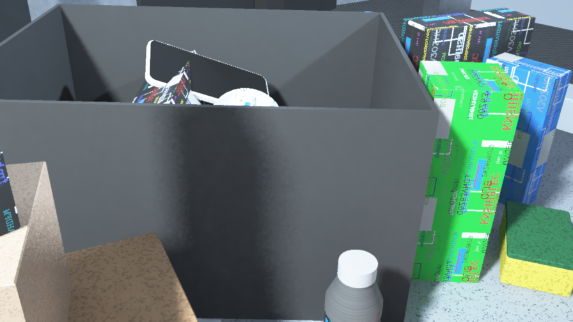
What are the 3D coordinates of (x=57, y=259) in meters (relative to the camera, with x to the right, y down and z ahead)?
(-0.140, 0.060, 0.346)

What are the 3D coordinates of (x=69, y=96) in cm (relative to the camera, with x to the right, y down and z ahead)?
(-27.9, -8.3, 72.8)

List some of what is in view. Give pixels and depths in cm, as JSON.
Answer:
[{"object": "bottle", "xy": [354, 290], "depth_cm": 43.0}, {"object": "phone", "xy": [201, 72], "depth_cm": 65.2}, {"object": "box", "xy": [464, 166], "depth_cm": 52.7}, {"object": "sponge", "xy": [536, 248], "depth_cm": 58.3}]

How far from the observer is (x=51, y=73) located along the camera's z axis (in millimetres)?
670

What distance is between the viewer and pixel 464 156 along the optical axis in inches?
20.55

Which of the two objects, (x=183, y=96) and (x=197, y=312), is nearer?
(x=197, y=312)

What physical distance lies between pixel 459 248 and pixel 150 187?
313 mm

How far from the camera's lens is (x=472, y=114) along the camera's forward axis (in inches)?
19.72

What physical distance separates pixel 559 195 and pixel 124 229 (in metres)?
0.567

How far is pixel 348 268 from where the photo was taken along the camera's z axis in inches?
16.83

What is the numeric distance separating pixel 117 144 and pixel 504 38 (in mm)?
516

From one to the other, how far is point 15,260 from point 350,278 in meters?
0.243

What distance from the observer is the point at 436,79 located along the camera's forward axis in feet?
1.679

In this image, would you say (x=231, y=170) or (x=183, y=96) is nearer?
(x=231, y=170)

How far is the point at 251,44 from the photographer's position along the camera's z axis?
2.340 ft

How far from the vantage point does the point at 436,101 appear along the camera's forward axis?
0.496 m

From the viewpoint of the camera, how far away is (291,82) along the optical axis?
2.420 ft

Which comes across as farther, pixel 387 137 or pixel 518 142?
pixel 518 142
